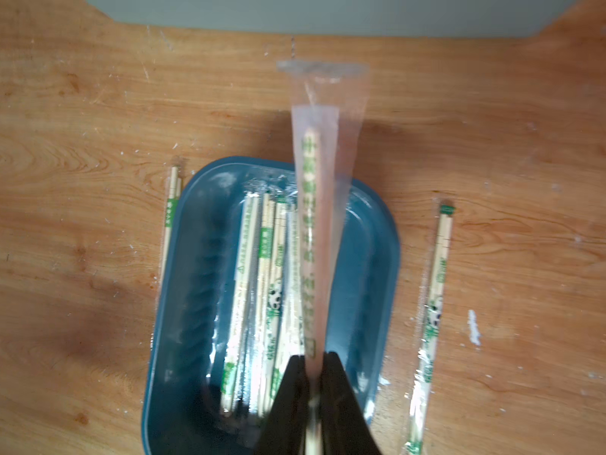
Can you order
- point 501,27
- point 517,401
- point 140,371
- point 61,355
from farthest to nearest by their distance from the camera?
1. point 61,355
2. point 140,371
3. point 517,401
4. point 501,27

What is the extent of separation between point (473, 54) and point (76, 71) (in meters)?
0.414

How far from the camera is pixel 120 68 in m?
0.285

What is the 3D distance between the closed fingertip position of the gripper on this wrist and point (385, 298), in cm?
8.6

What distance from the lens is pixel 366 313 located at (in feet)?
0.704

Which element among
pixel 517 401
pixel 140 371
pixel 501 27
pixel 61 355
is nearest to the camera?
pixel 501 27

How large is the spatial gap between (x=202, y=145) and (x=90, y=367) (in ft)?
0.873

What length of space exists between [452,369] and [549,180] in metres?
0.169

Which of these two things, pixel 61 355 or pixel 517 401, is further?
pixel 61 355

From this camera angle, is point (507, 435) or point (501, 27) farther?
point (507, 435)

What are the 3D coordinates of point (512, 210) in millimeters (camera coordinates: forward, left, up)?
(205, -176, 14)

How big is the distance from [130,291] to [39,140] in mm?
202

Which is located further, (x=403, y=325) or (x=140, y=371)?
(x=140, y=371)

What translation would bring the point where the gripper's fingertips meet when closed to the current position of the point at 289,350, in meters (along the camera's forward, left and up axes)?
(0.143, 0.017, -0.057)

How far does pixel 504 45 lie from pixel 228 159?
0.244 m

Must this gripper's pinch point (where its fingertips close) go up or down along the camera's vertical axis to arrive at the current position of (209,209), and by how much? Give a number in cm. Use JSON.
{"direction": "up", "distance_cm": 6.3}

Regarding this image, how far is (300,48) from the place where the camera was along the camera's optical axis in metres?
0.240

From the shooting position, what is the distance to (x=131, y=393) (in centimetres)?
29.0

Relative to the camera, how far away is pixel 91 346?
0.300 meters

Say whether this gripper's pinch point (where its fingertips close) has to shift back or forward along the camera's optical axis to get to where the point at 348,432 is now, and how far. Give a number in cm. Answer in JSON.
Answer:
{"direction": "back", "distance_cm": 3.5}

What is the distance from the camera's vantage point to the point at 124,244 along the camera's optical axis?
0.946 ft

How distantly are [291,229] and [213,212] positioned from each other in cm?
7.0

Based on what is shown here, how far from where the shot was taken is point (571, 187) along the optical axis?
0.643 feet

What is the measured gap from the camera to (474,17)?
179 mm

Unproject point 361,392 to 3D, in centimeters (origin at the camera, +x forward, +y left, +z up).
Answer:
(19.0, -4.4, -11.4)

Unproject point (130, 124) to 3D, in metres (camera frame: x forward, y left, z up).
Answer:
(0.284, 0.187, 0.105)

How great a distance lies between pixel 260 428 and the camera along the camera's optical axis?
24.7 centimetres
